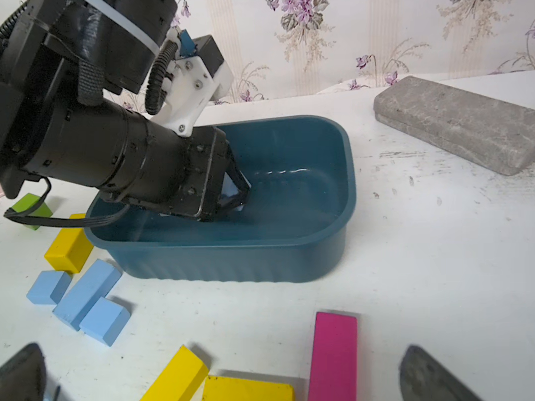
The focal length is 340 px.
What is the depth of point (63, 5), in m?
0.169
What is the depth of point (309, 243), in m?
0.248
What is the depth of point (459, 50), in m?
0.489
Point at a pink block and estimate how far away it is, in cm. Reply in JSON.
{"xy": [334, 368], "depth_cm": 22.3}
